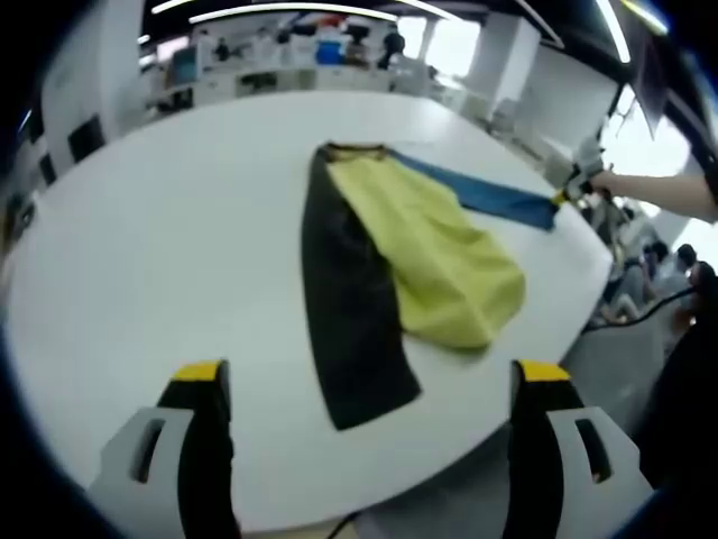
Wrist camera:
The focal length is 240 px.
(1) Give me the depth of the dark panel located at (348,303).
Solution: About 246 millimeters.
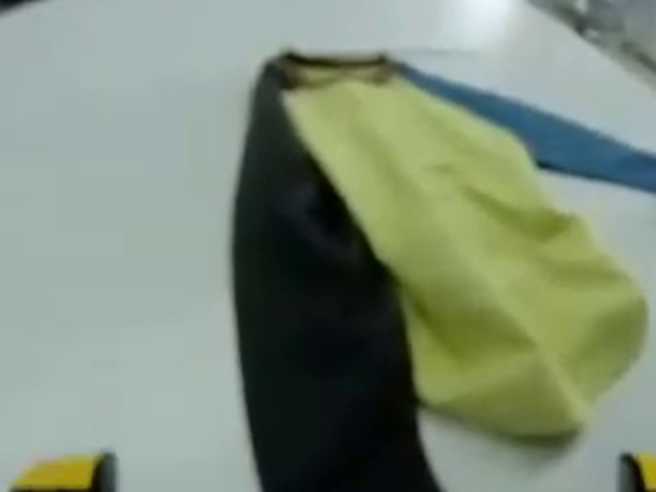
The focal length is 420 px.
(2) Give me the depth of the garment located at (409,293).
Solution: About 256 millimeters.
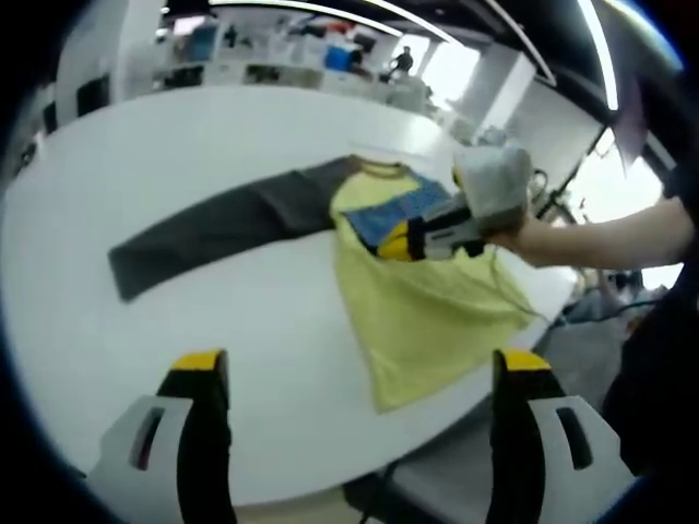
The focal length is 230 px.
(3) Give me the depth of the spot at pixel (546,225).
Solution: About 194 millimeters.
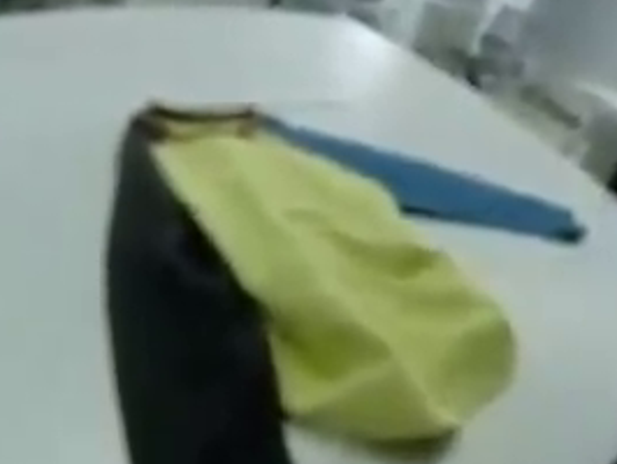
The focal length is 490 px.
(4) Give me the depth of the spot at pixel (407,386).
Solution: About 273 millimeters.
